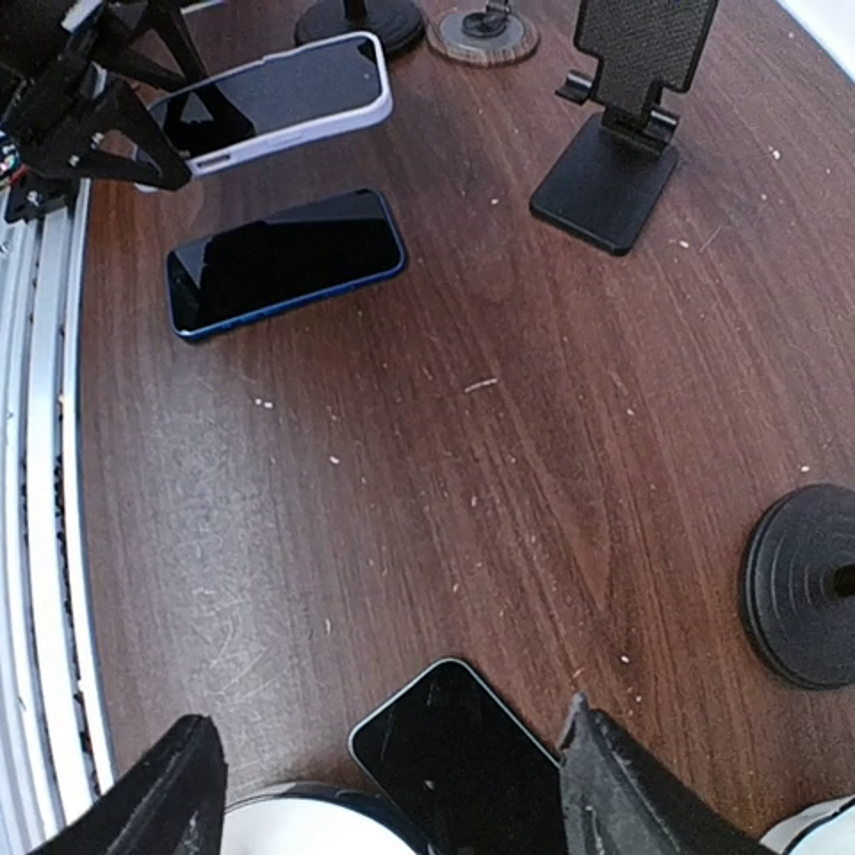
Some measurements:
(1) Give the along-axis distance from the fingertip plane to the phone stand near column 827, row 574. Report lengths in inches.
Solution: about 5.3in
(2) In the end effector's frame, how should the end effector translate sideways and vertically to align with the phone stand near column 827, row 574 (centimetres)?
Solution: 22.7cm right / 8.4cm down
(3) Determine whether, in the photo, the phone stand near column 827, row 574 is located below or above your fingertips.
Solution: above
